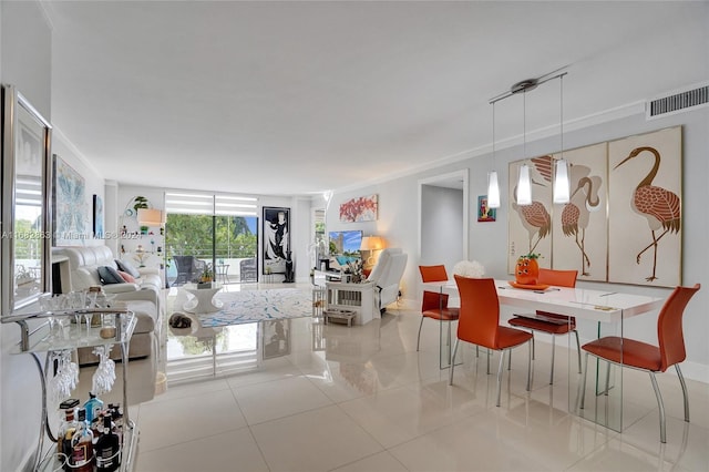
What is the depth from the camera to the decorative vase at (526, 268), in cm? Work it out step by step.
Opposite edges: (526, 256), (526, 285)
Actual size parallel to the image plane ≈ 26.6 cm
Apparent size = 285 − 256 = 29 px
Focal length ≈ 330 px
Depth = focal length × actual size / apparent size = 330 × 26.6 / 29 = 302.7 cm
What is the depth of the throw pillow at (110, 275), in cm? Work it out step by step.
Opposite edges: (98, 277), (122, 277)
Actual size parallel to the image plane ≈ 30.2 cm
Apparent size = 122 − 98 = 24 px
Depth = focal length × actual size / apparent size = 330 × 30.2 / 24 = 415.2 cm
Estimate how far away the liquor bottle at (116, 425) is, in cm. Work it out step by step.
Opposite edges: (112, 403), (120, 442)
Actual size parallel to the image plane ≈ 21.5 cm
Apparent size = √((120 − 112)² + (442 − 403)²) = 40 px
Depth = focal length × actual size / apparent size = 330 × 21.5 / 40 = 177.4 cm
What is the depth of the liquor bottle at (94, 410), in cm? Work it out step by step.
Opposite edges: (102, 400), (86, 419)
Actual size parallel to the image plane ≈ 12.7 cm
Apparent size = √((102 − 86)² + (419 − 400)²) = 25 px
Depth = focal length × actual size / apparent size = 330 × 12.7 / 25 = 167.6 cm
